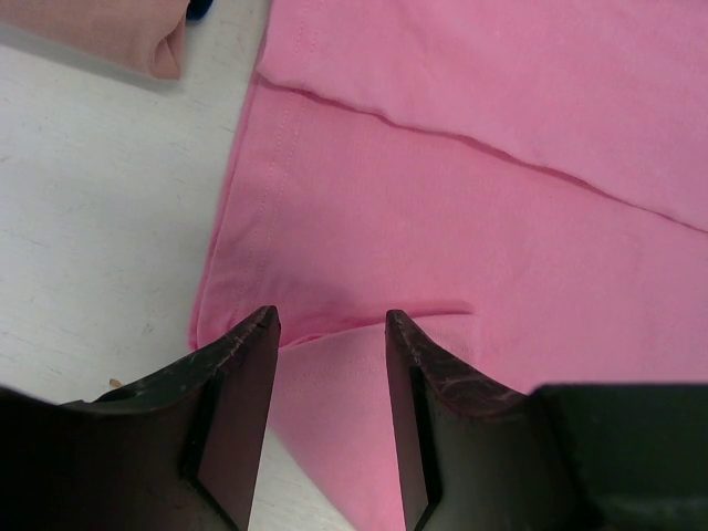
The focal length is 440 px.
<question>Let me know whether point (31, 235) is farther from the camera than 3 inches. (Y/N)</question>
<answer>Y</answer>
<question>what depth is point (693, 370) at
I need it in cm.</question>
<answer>20.7</answer>
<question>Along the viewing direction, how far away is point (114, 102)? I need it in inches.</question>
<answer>7.3</answer>
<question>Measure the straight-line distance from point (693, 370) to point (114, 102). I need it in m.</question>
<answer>0.293</answer>
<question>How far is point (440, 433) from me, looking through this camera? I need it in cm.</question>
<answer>6.4</answer>
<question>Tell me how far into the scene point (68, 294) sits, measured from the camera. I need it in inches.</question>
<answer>7.5</answer>
